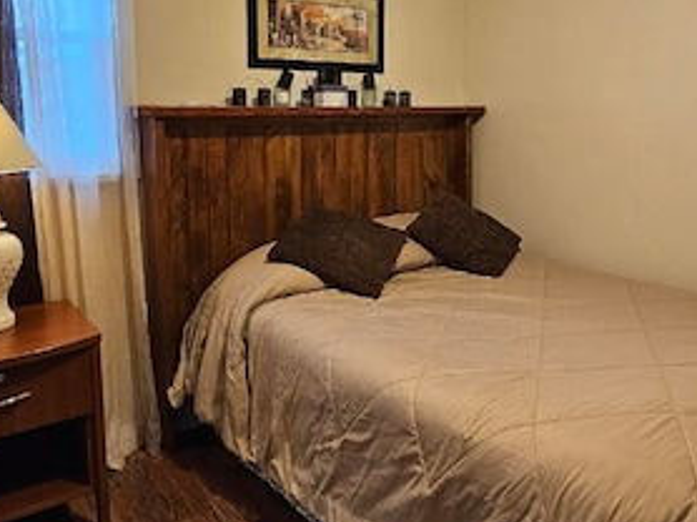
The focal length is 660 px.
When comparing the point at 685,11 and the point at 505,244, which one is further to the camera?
the point at 505,244

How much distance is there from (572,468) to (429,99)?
2.39m

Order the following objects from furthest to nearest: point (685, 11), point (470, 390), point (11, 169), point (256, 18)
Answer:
point (256, 18) > point (685, 11) > point (11, 169) > point (470, 390)

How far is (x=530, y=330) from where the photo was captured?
78.9 inches

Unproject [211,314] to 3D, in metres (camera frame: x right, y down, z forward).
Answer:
(-0.49, 0.18, 2.53)

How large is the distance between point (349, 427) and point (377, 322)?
0.39 m

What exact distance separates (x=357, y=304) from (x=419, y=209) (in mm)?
1106

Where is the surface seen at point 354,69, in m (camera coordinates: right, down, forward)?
(0.04, -0.93, 3.07)

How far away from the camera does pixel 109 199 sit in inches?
101

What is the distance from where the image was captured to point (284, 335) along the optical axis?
2158 millimetres

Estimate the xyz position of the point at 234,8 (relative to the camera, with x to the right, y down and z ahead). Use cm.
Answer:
(-48, -108, 273)

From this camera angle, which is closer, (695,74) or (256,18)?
(695,74)

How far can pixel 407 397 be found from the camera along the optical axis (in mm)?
1668

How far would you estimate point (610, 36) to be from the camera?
2.62m

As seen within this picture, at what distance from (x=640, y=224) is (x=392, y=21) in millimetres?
1531

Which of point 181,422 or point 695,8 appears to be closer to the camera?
point 695,8

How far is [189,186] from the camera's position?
8.74 feet

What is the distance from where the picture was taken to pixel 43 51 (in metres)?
2.31

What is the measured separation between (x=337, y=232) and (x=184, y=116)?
29.0 inches

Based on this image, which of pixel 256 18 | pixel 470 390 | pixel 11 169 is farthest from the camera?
pixel 256 18

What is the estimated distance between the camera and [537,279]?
259 cm

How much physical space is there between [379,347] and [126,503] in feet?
3.81

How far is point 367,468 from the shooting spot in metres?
1.77
